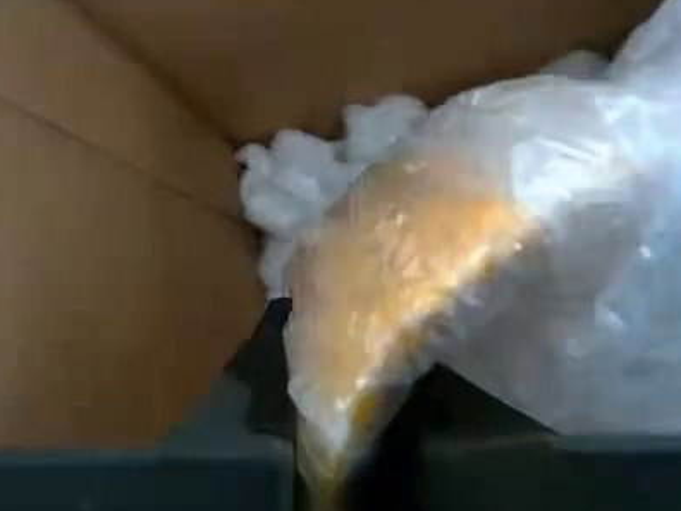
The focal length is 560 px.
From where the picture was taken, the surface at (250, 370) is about 3 in away.
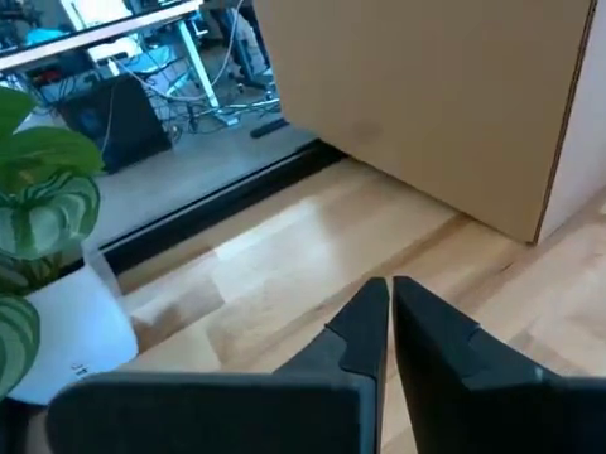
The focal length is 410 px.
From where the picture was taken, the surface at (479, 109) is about 8 in away.
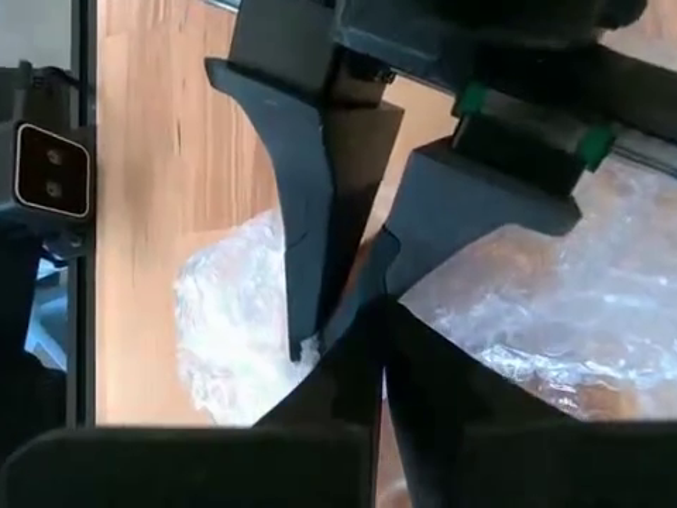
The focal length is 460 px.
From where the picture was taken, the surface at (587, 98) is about 3 in away.
